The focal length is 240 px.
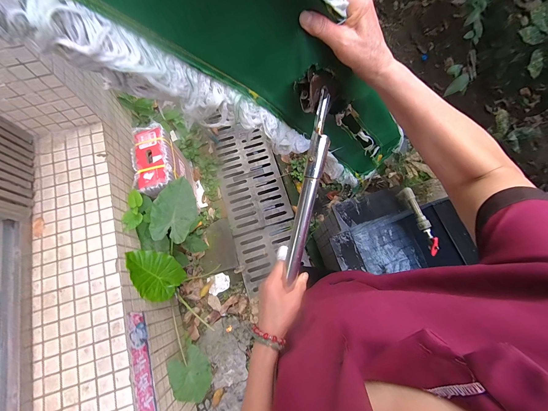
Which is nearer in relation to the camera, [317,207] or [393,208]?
[393,208]

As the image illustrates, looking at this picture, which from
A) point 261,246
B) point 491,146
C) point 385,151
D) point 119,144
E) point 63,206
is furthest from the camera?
point 261,246

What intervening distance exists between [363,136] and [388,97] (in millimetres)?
234

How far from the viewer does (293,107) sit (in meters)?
0.412

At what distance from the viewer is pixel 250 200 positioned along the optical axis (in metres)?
1.440

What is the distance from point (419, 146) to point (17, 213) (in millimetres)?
1174

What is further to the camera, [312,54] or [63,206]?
[63,206]

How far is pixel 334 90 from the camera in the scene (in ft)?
1.248

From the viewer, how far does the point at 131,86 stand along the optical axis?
0.282 metres

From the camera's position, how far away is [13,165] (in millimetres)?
859

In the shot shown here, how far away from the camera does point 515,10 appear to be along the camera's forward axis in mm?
1709

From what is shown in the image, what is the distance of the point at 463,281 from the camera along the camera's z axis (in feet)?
0.811

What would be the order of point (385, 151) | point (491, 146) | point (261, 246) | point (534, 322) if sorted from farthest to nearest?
point (261, 246)
point (385, 151)
point (491, 146)
point (534, 322)

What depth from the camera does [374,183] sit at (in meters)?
1.451

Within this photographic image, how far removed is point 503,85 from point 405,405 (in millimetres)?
2100

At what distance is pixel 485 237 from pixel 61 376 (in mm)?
1091

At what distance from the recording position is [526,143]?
153.8 centimetres

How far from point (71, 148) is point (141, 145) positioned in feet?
0.819

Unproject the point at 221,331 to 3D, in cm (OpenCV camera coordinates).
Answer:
(-26.5, 63.0, 122.2)

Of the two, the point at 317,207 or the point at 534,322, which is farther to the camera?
the point at 317,207

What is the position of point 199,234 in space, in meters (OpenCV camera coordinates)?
(-0.412, 0.162, 1.350)

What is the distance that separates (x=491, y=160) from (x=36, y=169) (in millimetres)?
1344

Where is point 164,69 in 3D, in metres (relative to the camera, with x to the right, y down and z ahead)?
(-0.120, -0.149, 0.267)
